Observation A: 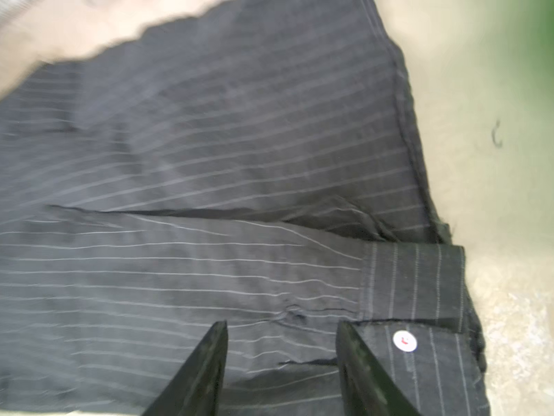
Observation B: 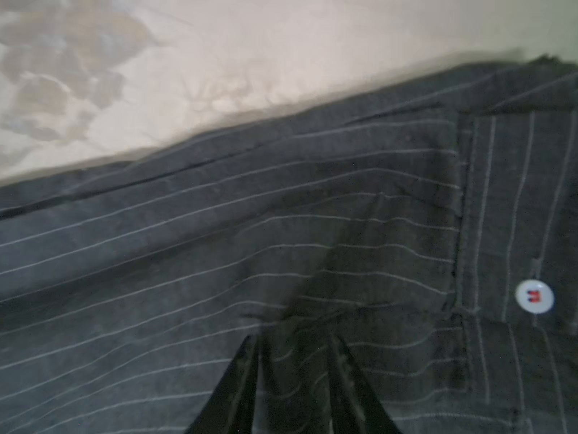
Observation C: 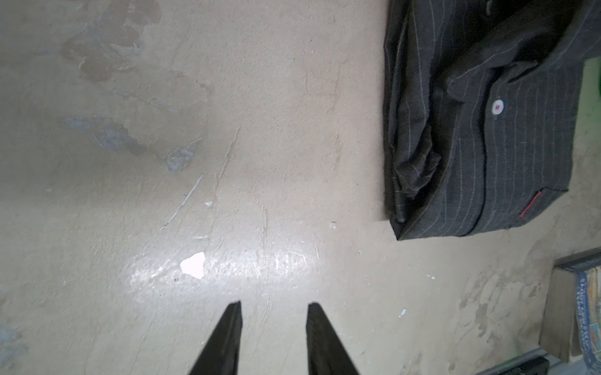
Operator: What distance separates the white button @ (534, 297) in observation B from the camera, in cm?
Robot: 9.2 cm
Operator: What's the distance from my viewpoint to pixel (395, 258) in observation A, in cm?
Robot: 14.2 cm
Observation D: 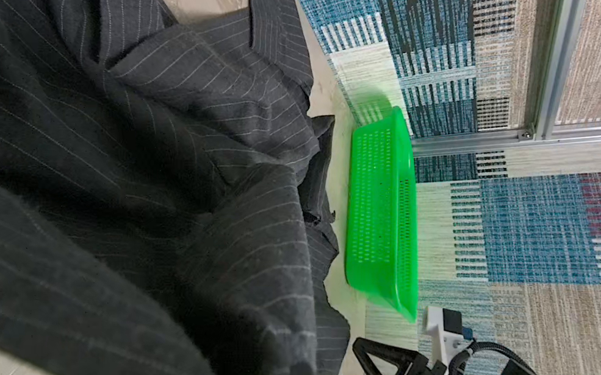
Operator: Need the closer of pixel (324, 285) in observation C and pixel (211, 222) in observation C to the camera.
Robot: Pixel (211, 222) in observation C
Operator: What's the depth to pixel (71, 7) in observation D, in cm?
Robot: 22.0 cm
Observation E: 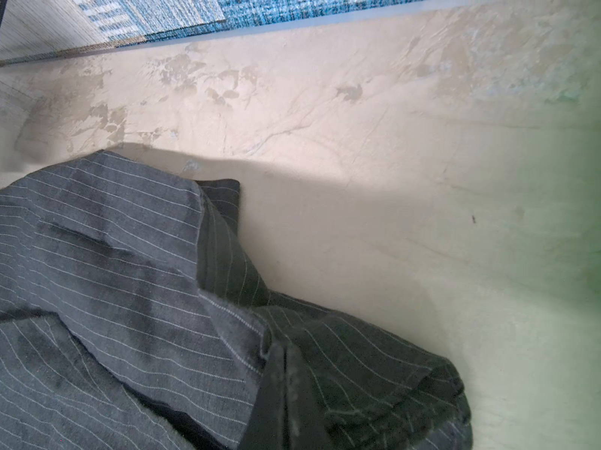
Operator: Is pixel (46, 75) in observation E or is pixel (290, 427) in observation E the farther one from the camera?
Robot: Pixel (46, 75) in observation E
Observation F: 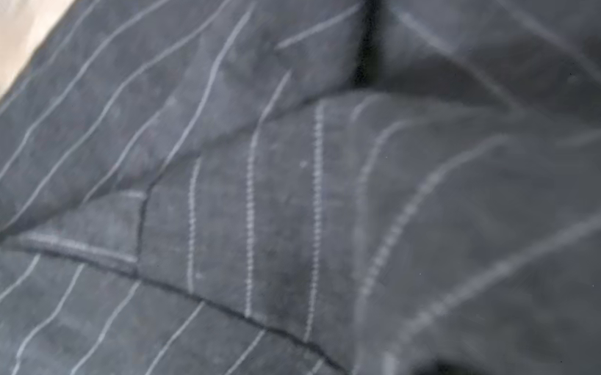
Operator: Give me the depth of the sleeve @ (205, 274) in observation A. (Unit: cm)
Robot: 18.8 cm
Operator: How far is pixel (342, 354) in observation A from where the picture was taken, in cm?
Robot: 8.8 cm
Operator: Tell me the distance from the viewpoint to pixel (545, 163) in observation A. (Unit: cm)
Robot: 13.4 cm
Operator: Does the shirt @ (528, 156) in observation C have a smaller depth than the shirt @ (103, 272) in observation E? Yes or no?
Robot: No
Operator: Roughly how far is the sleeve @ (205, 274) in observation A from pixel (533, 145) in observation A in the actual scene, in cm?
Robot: 23.2 cm
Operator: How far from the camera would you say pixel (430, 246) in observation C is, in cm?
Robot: 28.4 cm
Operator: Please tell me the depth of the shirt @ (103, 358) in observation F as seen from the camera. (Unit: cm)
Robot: 10.1 cm
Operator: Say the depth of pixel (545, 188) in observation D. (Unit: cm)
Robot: 89.3 cm
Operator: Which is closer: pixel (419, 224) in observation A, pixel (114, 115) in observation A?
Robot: Pixel (419, 224) in observation A
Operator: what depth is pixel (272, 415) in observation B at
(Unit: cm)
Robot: 9.6 cm
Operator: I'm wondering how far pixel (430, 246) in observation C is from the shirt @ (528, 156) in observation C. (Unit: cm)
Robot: 11.8 cm
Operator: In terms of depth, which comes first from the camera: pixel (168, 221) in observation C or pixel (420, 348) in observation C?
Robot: Pixel (168, 221) in observation C
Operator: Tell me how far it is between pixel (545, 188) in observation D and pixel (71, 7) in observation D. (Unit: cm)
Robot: 94.2 cm
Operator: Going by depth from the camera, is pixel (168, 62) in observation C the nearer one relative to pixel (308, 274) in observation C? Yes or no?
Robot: Yes
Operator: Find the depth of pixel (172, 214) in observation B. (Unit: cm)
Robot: 11.6 cm
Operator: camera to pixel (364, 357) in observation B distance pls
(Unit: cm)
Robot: 9.8 cm
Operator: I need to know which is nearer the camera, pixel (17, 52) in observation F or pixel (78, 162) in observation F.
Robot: Pixel (78, 162) in observation F
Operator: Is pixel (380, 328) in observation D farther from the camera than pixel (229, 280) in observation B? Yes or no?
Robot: Yes
